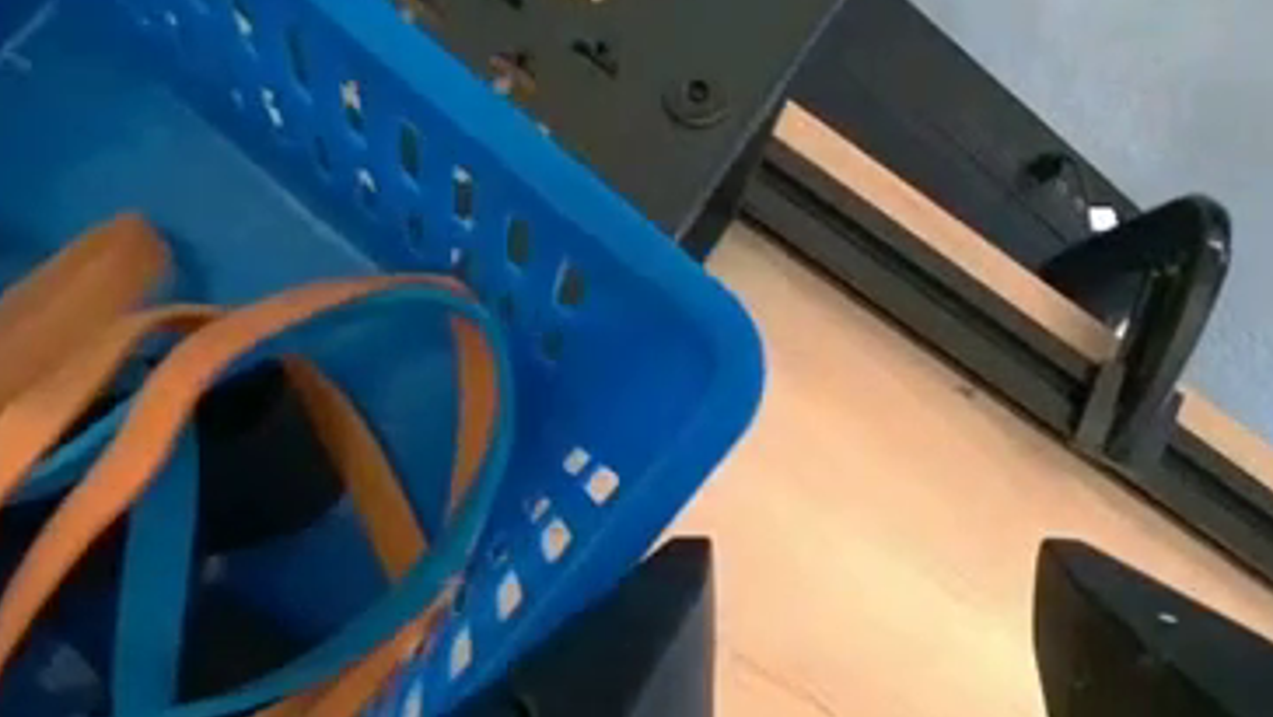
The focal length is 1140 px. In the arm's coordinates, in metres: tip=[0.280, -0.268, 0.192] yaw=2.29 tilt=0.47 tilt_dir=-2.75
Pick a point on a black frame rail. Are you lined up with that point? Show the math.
Black frame rail: at (1222, 501)
Going straight down, the gripper lands at: (700, 531)
Error right in the image ~ 0.148 m
Error up in the image ~ 0.008 m
Image right, in the arm's axes = (cos(yaw), sin(yaw)) = (cos(2.29), sin(2.29)) = (-0.659, 0.752)
Image up, in the arm's axes = (-sin(yaw), cos(yaw)) = (-0.752, -0.659)
Move = error right * image right + error up * image up = 0.148 * (-0.659, 0.752) + 0.008 * (-0.752, -0.659) = (-0.104, 0.106) m
Target = tip + move = (0.280, -0.268) + (-0.104, 0.106) = (0.176, -0.162) m
Distance to move = sqrt((-0.104)**2 + 0.106**2) = 0.148 m
Lined up (within 0.02 m)? 0.148 >= 0.02, so no
